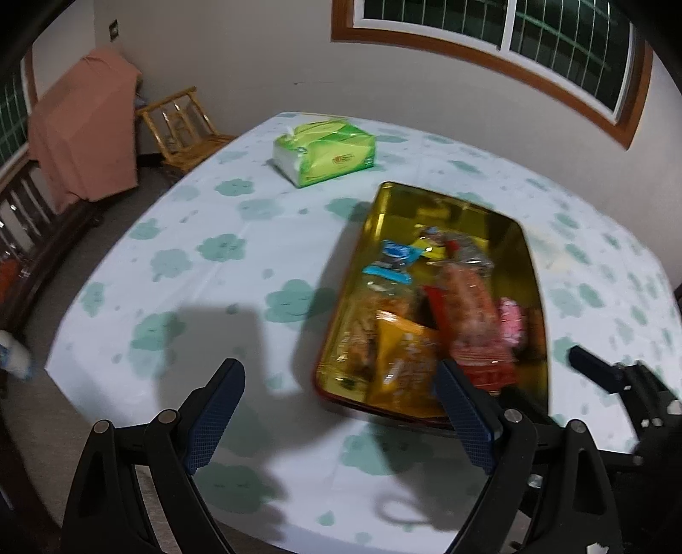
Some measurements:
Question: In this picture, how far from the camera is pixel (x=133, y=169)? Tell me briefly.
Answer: It's 128.0 centimetres away.

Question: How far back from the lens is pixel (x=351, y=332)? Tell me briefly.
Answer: Roughly 20.1 centimetres.

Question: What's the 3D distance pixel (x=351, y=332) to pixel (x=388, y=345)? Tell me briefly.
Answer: I'd say 3.6 centimetres.

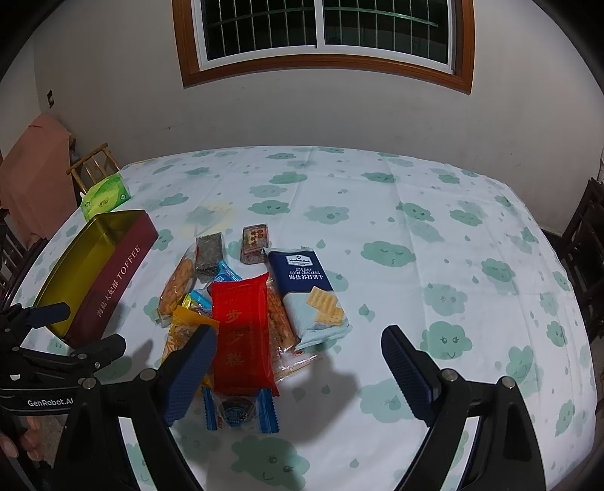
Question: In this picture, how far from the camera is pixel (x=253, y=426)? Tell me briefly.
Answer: It's 15.6 centimetres away.

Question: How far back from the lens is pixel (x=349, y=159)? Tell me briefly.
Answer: Roughly 46.9 centimetres.

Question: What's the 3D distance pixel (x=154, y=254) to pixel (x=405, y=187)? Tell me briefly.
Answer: I'd say 44.3 centimetres.

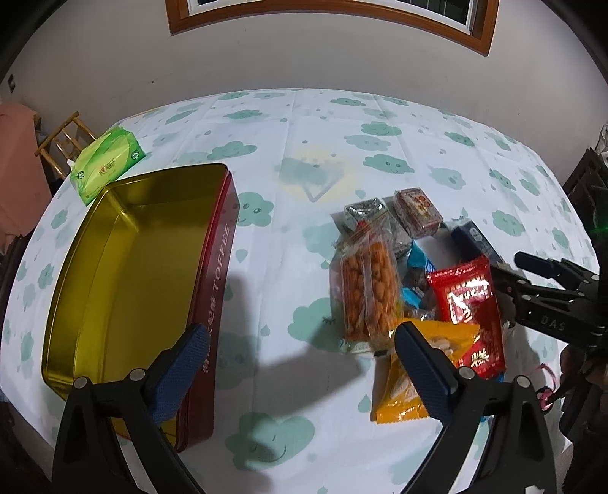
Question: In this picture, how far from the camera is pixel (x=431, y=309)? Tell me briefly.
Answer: It's 15.4 centimetres away.

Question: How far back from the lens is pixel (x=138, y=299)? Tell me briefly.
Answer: Roughly 18.0 centimetres.

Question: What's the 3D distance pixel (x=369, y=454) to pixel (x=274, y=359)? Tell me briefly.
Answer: I'd say 10.4 centimetres.

